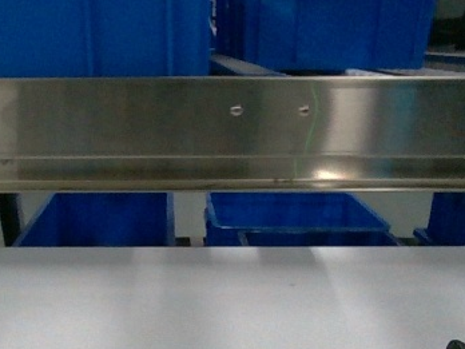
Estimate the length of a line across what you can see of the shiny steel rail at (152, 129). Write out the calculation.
Actual size: about 9.7 cm
Edge pixels: (152, 80), (152, 188)
Size in the image = 188 - 80 = 108 px
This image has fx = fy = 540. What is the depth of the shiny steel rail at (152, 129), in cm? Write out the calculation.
Distance from the camera = focal length * actual size / size in the image = 540 * 9.7 / 108 = 48.5 cm
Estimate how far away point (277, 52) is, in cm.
93.4
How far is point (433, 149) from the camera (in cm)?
47.7
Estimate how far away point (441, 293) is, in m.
0.498
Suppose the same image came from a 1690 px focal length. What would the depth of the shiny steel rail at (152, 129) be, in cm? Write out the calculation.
Distance from the camera = focal length * actual size / size in the image = 1690 * 9.7 / 108 = 151.8 cm
